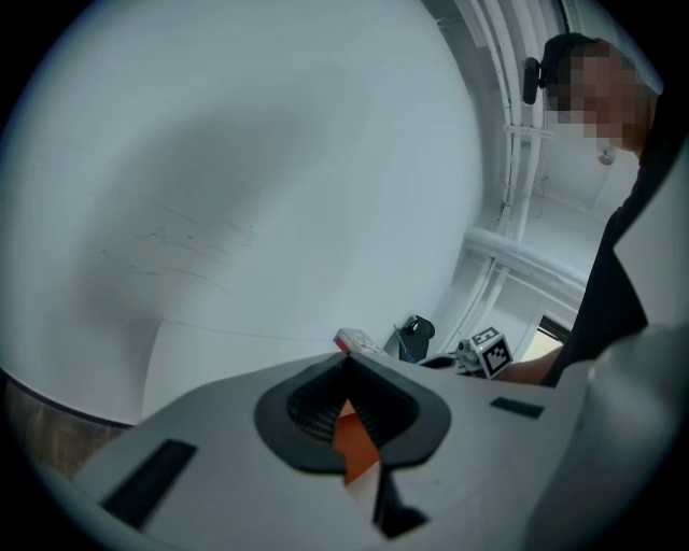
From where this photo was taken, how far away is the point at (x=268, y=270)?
Roughly 41.8 centimetres.
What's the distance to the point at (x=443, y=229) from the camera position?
I'd say 100.8 centimetres.
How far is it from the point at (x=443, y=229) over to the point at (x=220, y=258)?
Close to 121.7 centimetres.
